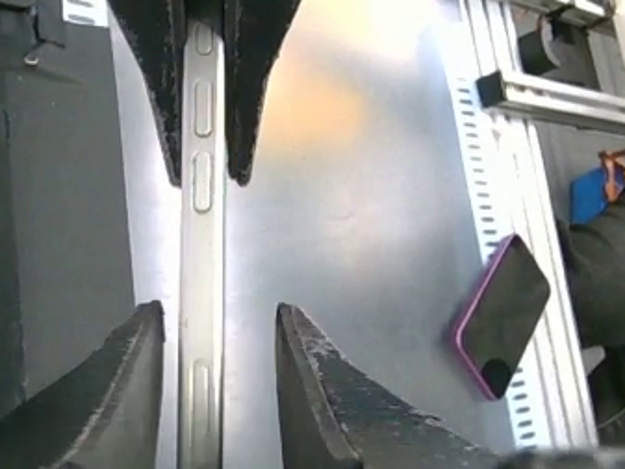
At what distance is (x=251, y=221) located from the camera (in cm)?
47.7

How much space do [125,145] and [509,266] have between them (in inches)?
14.32

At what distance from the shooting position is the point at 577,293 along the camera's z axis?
729 mm

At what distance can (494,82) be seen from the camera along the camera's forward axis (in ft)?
2.265

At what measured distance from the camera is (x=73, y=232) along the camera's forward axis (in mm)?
388

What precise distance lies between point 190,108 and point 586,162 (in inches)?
102.23

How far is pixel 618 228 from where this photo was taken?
787 millimetres

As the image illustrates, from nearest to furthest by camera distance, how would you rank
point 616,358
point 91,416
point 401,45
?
point 91,416 < point 401,45 < point 616,358

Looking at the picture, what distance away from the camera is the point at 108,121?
0.418 metres

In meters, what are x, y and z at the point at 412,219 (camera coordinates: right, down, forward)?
(0.077, -0.012, 0.587)

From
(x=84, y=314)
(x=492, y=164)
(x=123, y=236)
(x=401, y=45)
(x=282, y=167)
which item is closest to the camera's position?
(x=84, y=314)

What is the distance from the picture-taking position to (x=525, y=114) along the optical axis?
732 millimetres

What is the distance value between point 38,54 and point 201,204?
12.06 inches

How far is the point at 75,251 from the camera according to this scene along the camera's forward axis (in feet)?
1.267

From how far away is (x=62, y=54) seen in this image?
407mm

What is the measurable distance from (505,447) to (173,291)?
1.061 feet

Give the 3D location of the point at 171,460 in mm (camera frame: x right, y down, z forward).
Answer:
(-79, 126, 399)

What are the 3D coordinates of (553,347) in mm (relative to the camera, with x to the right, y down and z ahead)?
(212, 100, 674)

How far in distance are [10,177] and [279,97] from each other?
21.2 centimetres

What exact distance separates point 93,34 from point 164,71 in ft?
1.003

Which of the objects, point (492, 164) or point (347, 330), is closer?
point (347, 330)

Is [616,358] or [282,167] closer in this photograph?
[282,167]

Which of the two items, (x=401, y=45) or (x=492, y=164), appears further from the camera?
(x=492, y=164)
